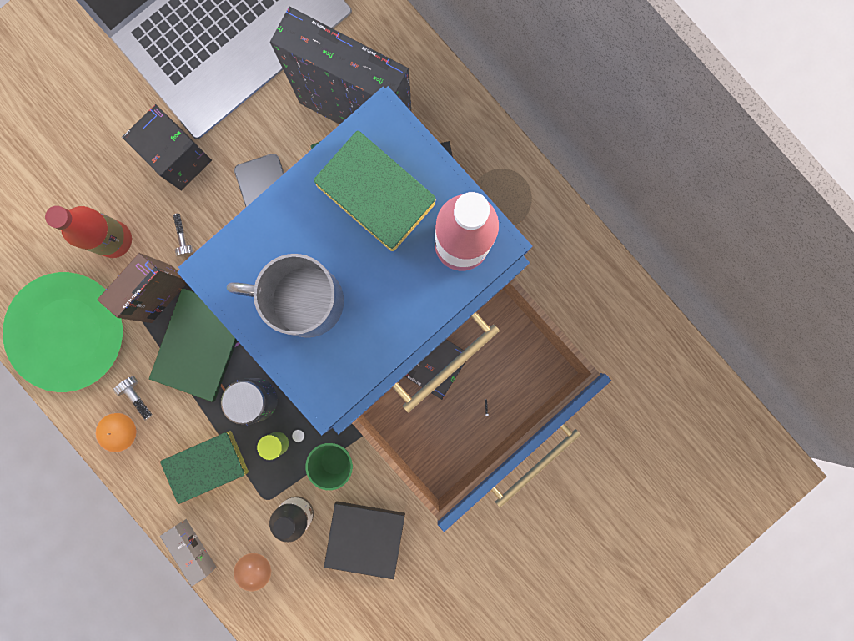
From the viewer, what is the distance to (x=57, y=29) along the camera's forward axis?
151.7 cm

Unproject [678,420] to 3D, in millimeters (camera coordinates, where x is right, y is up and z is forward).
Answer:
(396, -157, 1488)

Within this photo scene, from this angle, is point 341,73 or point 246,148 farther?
point 246,148

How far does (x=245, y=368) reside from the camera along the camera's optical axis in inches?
58.73

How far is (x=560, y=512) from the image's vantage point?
1.48 meters

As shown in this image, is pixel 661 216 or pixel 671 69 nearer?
pixel 671 69

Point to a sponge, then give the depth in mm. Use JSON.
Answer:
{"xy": [374, 190], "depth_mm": 1012}

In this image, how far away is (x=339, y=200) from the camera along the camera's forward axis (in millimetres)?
1012

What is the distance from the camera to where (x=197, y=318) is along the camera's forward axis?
1475mm

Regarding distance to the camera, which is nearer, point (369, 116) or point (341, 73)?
point (369, 116)

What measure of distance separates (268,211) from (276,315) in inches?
4.57

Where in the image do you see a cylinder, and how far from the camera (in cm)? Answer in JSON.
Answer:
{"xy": [273, 445], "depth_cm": 141.5}

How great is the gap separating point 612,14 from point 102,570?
1.72 metres

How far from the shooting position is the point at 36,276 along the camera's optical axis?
149.9 centimetres

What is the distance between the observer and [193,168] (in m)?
1.47

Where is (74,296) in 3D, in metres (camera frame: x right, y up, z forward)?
(-0.555, 0.037, 1.491)

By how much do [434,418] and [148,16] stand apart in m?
0.79

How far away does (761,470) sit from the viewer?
148.5 centimetres

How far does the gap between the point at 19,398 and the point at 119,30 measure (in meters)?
1.02
